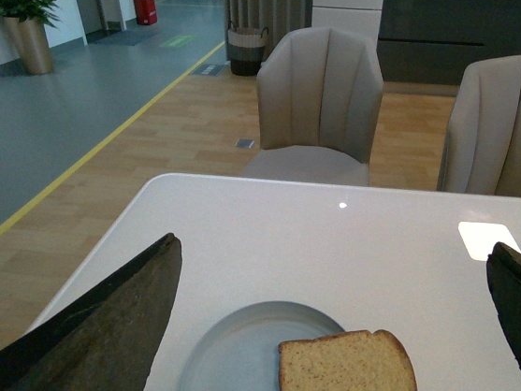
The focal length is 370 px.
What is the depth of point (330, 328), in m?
0.464
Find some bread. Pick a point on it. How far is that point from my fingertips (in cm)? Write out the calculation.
Where the fingertips would meet: at (331, 250), depth ~ 10.2 cm
Bread: at (360, 360), depth ~ 40.1 cm
Forward = object depth - fingertip depth = 40.1 - 10.2 = 29.9 cm
Right of the fingertips ~ 5.8 cm
Down from the fingertips ~ 18.3 cm
Distance = sqrt(forward**2 + right**2 + down**2) = sqrt(29.9**2 + 5.8**2 + 18.3**2) = 35.5 cm
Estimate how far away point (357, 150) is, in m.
1.358
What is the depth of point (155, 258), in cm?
8.5
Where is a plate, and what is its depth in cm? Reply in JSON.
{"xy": [236, 355], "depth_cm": 44.1}
